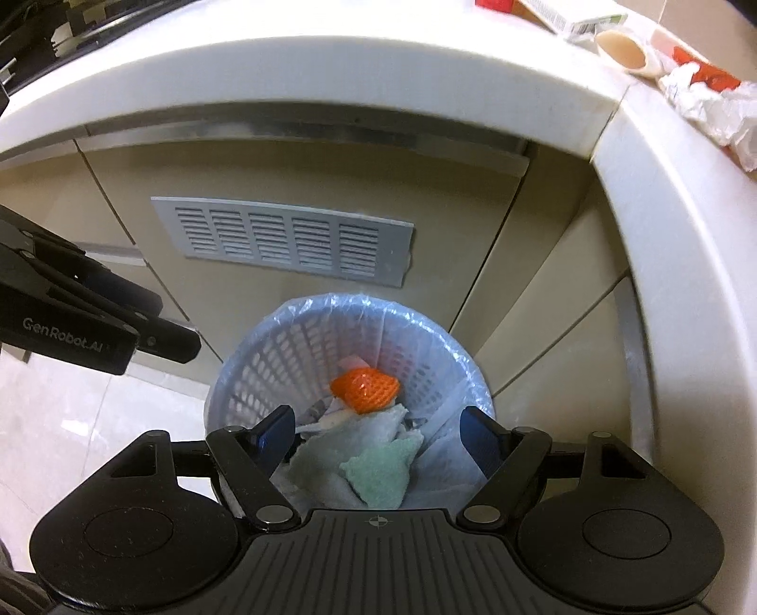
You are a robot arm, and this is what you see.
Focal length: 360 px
What's the grasp width for the orange bag at [366, 389]?
Options: 1.2in | 2.4in
2.4in
distance camera the orange bag at [366, 389]
Options: 15.7in | 22.0in
15.7in
Where along the depth axis is the grey vent grille at [340, 244], counting from the camera?
Options: 22.4in | 10.8in
10.8in
I want to know how far the grey vent grille at [340, 244] is from the orange bag at [366, 389].
Options: 7.3in | 15.4in
7.3in
